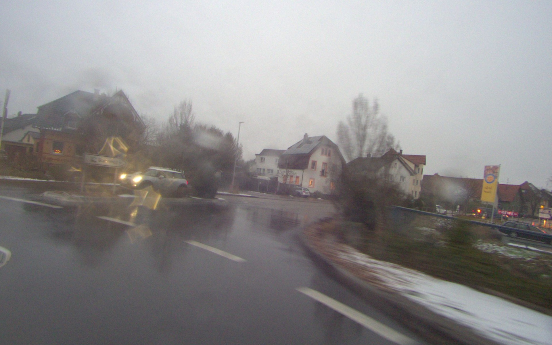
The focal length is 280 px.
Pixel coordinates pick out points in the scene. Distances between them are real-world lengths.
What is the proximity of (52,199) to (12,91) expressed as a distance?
6.83 m

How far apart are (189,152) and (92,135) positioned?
21.8ft

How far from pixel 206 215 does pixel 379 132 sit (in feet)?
33.4

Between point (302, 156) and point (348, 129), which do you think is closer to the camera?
point (348, 129)

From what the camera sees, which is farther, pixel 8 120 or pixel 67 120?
pixel 67 120

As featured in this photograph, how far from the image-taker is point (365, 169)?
13948 mm

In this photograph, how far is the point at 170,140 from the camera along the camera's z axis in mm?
22251

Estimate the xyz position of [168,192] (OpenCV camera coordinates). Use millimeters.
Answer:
(-5199, 546, 13593)

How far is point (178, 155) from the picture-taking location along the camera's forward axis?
23.2 meters

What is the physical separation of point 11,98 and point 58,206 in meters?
8.56

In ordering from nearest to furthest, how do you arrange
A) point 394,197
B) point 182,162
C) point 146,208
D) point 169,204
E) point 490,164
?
1. point 146,208
2. point 169,204
3. point 394,197
4. point 182,162
5. point 490,164

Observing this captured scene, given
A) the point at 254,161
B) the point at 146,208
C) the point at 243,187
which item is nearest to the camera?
the point at 146,208

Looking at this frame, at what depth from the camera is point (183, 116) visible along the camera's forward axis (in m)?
22.8

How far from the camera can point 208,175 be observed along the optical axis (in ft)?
52.9

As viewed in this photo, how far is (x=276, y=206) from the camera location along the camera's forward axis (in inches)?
784

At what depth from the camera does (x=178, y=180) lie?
16.9 metres

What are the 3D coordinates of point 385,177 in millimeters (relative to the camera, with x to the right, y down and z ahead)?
(4653, -98, 12235)

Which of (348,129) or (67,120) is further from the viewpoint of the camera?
(67,120)

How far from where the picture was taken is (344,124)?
13.5m

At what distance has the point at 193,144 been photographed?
891 inches

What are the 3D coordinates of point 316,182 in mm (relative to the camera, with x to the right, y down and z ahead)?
(6857, 315, 49549)

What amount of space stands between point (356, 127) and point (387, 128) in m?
1.67

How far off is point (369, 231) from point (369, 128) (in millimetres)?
5456
